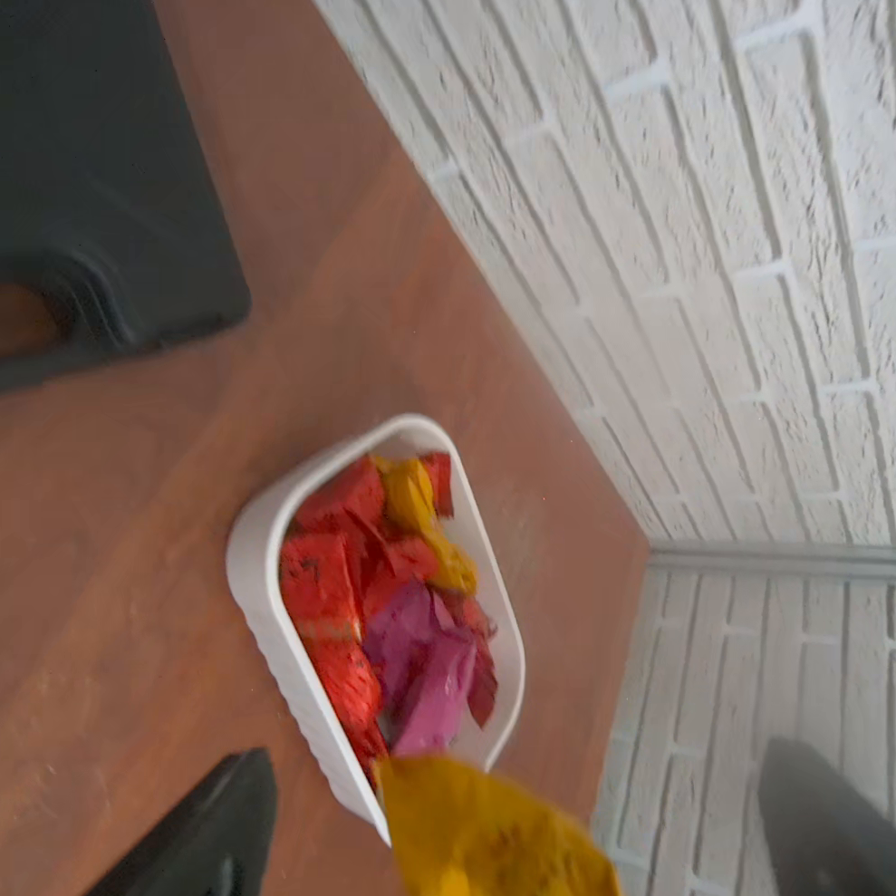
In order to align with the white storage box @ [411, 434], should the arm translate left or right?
Left.
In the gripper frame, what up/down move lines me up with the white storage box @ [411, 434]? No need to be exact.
Down: 11 centimetres.
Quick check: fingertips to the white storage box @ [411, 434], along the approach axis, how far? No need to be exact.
31 centimetres.
